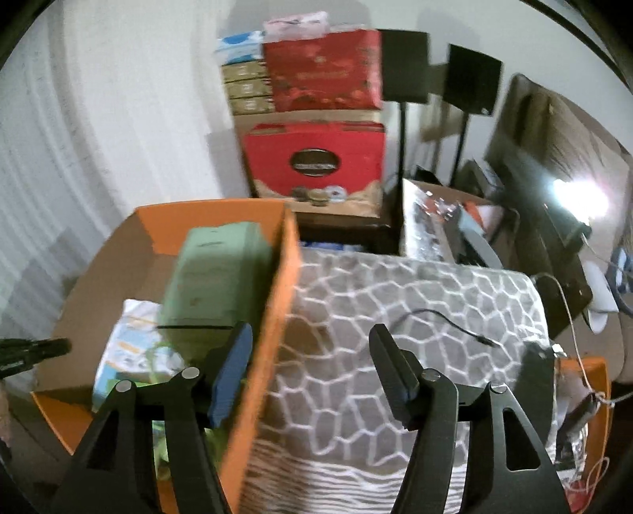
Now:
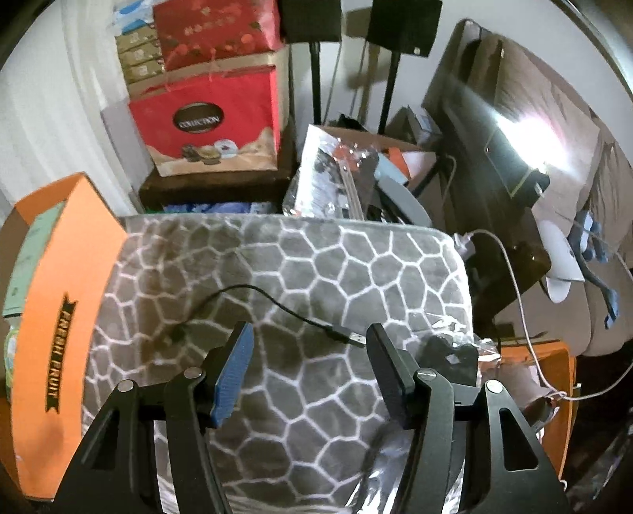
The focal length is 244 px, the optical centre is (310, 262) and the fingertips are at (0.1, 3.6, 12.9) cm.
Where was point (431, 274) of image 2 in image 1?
[524, 304]
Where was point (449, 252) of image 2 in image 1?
[531, 288]
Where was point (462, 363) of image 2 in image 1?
[547, 359]
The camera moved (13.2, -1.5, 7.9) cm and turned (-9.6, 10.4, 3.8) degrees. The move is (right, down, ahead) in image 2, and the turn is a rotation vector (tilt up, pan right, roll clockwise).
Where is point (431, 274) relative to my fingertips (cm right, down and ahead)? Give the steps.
In image 1: (524, 304)
Lens distortion: too large to triangulate
Depth by eye ≈ 20.0 cm
Right of the camera ≈ 10.8 cm
Down from the camera ≈ 1.1 cm
Offset = (right, down, depth) − fingertips = (10.8, 1.1, 20.0) − (0.1, 3.6, 12.9) = (10.7, -2.5, 7.1) cm
Would closing now pinch that exact spot? no
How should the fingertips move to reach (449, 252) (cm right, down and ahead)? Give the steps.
In image 1: (531, 288)
Lens distortion: too large to triangulate
Depth by eye ≈ 21.3 cm
Right of the camera ≈ 13.7 cm
Down from the camera ≈ -1.0 cm
Offset = (right, down, depth) − fingertips = (13.7, -1.0, 21.3) − (0.1, 3.6, 12.9) = (13.6, -4.6, 8.4) cm
Would closing now pinch that exact spot? no
